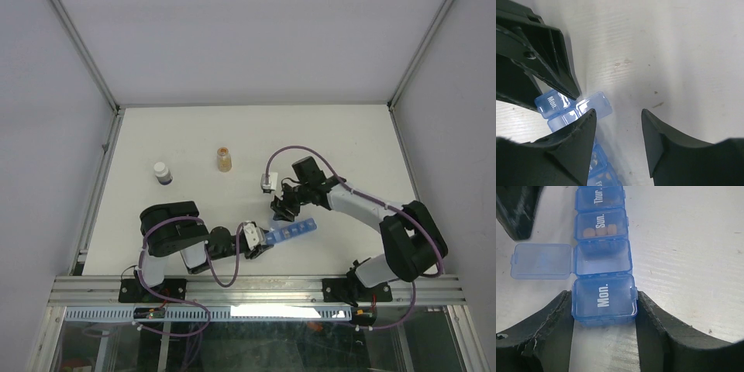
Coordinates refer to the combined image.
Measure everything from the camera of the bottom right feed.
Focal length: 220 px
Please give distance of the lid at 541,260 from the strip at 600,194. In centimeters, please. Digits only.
7.0
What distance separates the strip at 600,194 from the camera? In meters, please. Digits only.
0.172
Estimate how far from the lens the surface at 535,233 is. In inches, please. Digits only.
7.4
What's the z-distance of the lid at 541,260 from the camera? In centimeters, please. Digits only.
16.6
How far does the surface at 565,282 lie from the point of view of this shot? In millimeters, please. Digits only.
165
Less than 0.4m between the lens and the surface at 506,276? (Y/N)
Y
